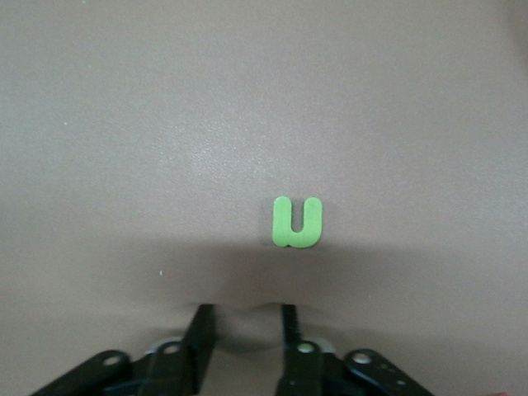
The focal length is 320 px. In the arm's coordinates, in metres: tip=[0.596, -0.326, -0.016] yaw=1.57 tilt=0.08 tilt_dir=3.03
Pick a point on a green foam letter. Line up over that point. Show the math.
Green foam letter: pixel (285, 237)
Where the gripper would land: (246, 322)
Gap right in the picture: about 0.020 m
Gap up in the picture: about 0.045 m
Picture right, in the arm's axes = (cos(yaw), sin(yaw)) = (cos(1.57), sin(1.57)) = (0.001, 1.000)
Picture up, in the arm's axes = (-sin(yaw), cos(yaw)) = (-1.000, 0.001)
Move = gap right * picture right + gap up * picture up = 0.020 * (0.001, 1.000) + 0.045 * (-1.000, 0.001) = (-0.045, 0.020) m
Target = tip + move = (0.596, -0.326) + (-0.045, 0.020) = (0.551, -0.306) m
Length of the move = sqrt((-0.045)^2 + 0.020^2) = 0.049 m
Lined up before moving (within 0.02 m)? 0.049 >= 0.02, so no
